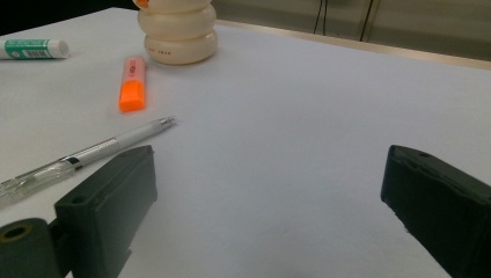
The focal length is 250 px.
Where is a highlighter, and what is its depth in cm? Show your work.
Position in the image: (132, 94)
Edges: (122, 83), (144, 83)
Size in the image = 144 − 122 = 22 px
Real size ≈ 2.3 cm
Distance = focal length × real size ÷ size in the image = 250 × 2.3 ÷ 22 = 26.1 cm
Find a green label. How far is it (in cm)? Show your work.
Position in the image: (22, 49)
Edges: (28, 39), (28, 58)
Size in the image = 58 − 39 = 19 px
Real size ≈ 2.5 cm
Distance = focal length × real size ÷ size in the image = 250 × 2.5 ÷ 19 = 32.9 cm
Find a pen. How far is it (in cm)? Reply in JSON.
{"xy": [26, 184], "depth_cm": 17.7}
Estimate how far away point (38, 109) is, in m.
0.26
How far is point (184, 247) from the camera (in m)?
0.14
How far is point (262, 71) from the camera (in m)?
0.32
